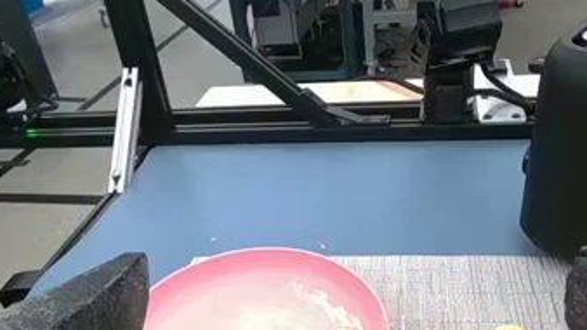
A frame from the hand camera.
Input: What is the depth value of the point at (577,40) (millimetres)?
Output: 364mm
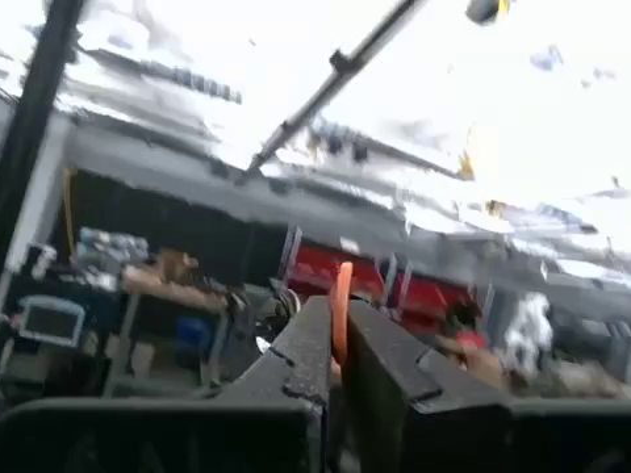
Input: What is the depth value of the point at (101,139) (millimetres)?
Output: 3812mm
